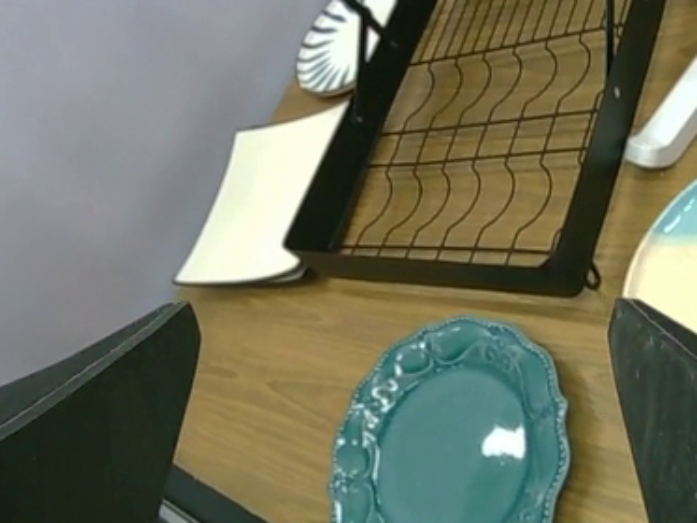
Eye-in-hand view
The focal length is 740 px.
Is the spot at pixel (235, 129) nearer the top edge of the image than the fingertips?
Yes.
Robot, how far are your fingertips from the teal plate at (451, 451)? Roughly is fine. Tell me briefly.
Roughly 41 cm.
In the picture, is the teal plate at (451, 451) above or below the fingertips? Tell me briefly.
The teal plate at (451, 451) appears below the fingertips in the picture.
